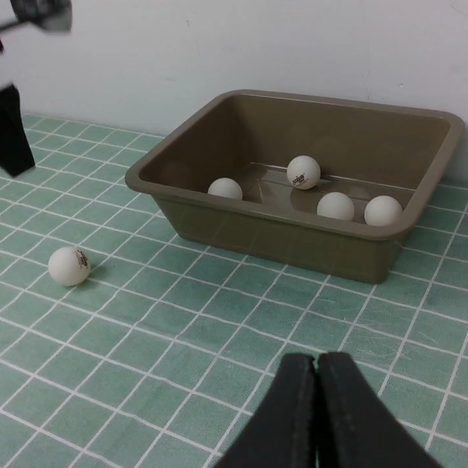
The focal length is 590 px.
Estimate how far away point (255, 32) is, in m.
0.710
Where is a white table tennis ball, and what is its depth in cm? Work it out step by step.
Position in the image: (68, 265)
Edges: (54, 252), (83, 280)
Apparent size = √((83 - 54)² + (280 - 252)²) = 40 px
Real size ≈ 4.1 cm
Depth = focal length · real size / apparent size = 590 · 4.1 / 40 = 60.5 cm
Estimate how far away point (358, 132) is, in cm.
69.0
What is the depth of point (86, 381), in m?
0.520
